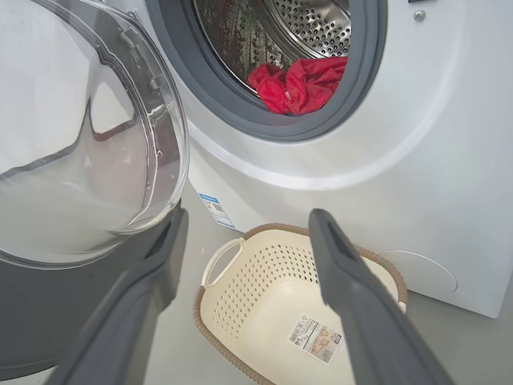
> Give me the width of the printed notice at (312, 335), please.
Options: 54 mm | 29 mm | 16 mm
54 mm
> what length is the printed notice at (312, 335)
Options: 82 mm | 53 mm
82 mm
